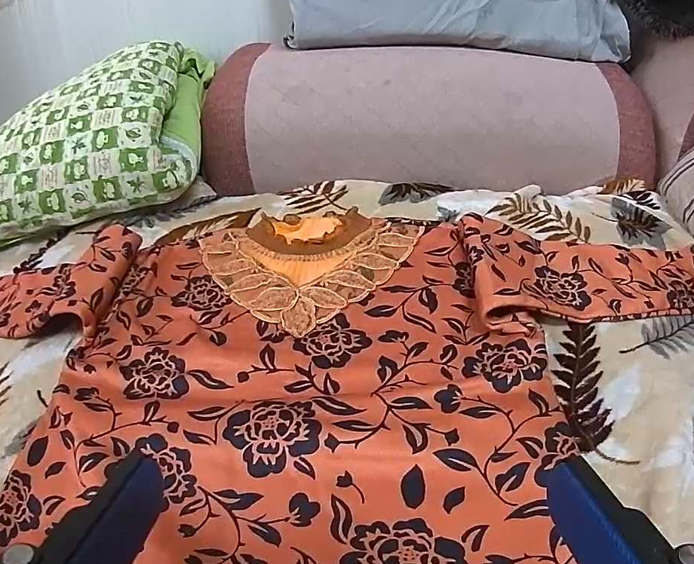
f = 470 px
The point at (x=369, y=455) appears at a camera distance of 32.2 centimetres.
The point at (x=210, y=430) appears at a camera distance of 34.3 centimetres.
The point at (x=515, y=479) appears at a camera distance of 30.2 centimetres.
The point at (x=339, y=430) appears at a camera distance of 33.5 centimetres.
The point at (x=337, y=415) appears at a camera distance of 34.8 centimetres.
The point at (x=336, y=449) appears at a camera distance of 32.6 centimetres.
